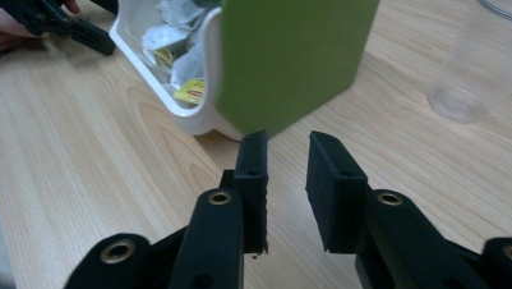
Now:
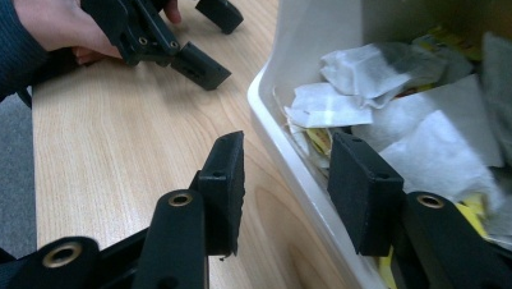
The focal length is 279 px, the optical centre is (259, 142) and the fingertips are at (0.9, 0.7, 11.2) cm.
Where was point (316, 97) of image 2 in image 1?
[157, 31]
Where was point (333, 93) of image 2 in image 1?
[168, 28]
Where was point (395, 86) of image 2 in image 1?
[197, 14]
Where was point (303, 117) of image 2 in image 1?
[151, 44]
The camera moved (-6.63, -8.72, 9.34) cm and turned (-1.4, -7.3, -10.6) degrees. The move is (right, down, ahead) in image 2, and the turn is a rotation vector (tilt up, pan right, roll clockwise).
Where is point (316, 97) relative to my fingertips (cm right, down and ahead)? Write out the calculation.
Same point in image 1: (157, 31)
Lens distortion: small
Without the rotation = (157, 31) rotated by (1.4, 7.3, 10.6) degrees = (217, 13)
Parallax in x = 217 - 316 = -99 px
Pixels from centre = 217 - 259 = -42 px
Depth = (focal length · move right - pixels from centre · move ahead) / parallax = (279 · (-6.63) - (-42) · 9.34) / (-99) = (-1849.77 - (-392.28)) / (-99) = -1457.49 / (-99) = 14.7 cm
Right of the camera = (x - centre x) · depth / focal length = (316 - 259) · 14.7 / 279 = 3.0 cm
Down from the camera = (y - centre y) · depth / focal length = (97 - 142) · 14.7 / 279 = -2.4 cm
Offset = (right, down, depth) - fingertips = (3.0, -2.4, 14.7) - (0.9, 0.7, 11.2) = (2.1, -3.1, 3.5) cm
Between the fingers? no
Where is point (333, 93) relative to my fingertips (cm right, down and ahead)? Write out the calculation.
Same point in image 1: (168, 28)
Lens distortion: small
Without the rotation = (168, 28) rotated by (1.4, 7.3, 10.6) degrees = (227, 12)
Parallax in x = 227 - 333 = -106 px
Pixels from centre = 227 - 259 = -32 px
Depth = (focal length · move right - pixels from centre · move ahead) / parallax = (279 · (-6.63) - (-32) · 9.34) / (-106) = (-1849.77 - (-298.88)) / (-106) = -1550.89 / (-106) = 14.6 cm
Right of the camera = (x - centre x) · depth / focal length = (333 - 259) · 14.6 / 279 = 3.9 cm
Down from the camera = (y - centre y) · depth / focal length = (93 - 142) · 14.6 / 279 = -2.6 cm
Offset = (right, down, depth) - fingertips = (3.9, -2.6, 14.6) - (0.9, 0.7, 11.2) = (3.0, -3.3, 3.4) cm
Between the fingers? no
